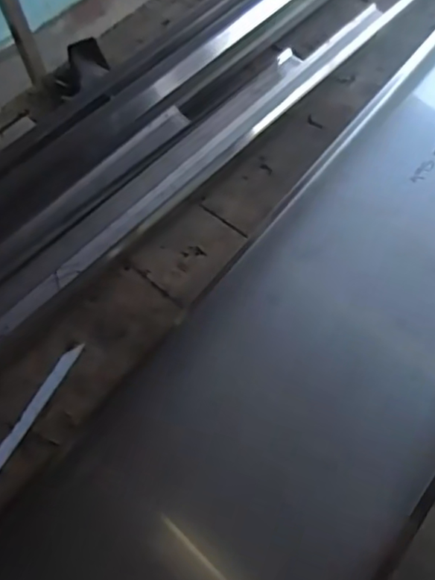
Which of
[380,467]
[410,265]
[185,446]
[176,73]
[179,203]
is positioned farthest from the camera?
[176,73]

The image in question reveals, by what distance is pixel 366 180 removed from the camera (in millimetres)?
884

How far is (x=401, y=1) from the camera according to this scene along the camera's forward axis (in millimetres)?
1092

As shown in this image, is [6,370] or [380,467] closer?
[380,467]

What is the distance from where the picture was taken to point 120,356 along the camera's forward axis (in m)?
0.75

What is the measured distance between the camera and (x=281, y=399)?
2.334 ft

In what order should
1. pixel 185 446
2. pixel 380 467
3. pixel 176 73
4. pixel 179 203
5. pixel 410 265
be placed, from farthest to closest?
pixel 176 73 → pixel 179 203 → pixel 410 265 → pixel 185 446 → pixel 380 467

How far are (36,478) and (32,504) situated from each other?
0.03 m

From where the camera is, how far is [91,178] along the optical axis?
0.89 metres

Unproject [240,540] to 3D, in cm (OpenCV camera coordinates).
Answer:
(3.0, 32.3, 66.9)

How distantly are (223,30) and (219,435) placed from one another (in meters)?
0.76

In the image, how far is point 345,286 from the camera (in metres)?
0.79

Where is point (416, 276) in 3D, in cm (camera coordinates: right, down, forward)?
(28.7, -1.9, 77.0)

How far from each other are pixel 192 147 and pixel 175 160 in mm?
39

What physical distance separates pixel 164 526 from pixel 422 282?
489 mm

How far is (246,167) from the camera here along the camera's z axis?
3.027ft

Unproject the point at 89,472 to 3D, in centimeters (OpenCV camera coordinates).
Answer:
(-16.4, 23.4, 68.3)

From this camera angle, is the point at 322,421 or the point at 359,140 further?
the point at 359,140

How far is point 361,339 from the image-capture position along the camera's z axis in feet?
2.42

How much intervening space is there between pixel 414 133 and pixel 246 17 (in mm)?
396

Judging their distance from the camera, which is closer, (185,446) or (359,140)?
(185,446)

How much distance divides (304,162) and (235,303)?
0.30m

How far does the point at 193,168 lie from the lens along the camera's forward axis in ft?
3.00
